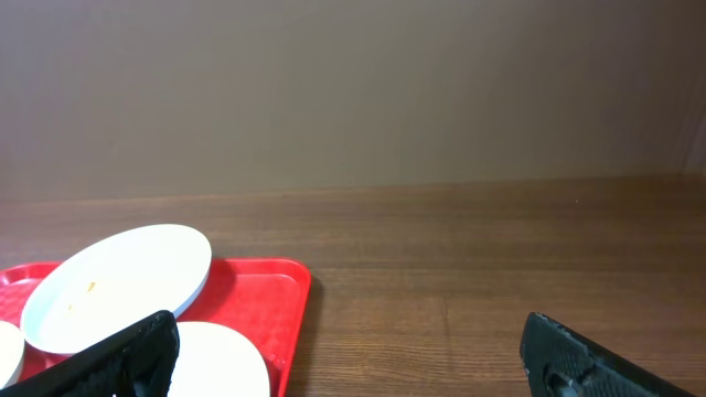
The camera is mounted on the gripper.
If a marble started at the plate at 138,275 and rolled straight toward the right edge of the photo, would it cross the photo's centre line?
Yes.
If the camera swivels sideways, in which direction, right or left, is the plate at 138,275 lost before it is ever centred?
Right.
